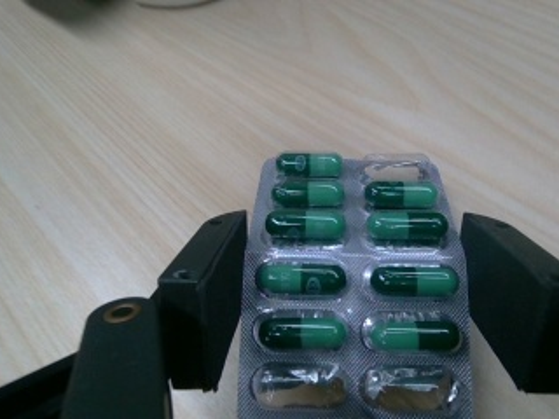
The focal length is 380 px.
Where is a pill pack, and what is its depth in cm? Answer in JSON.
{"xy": [355, 320], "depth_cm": 7.9}
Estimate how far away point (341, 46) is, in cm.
16.7
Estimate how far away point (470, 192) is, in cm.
13.2
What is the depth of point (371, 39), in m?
0.168
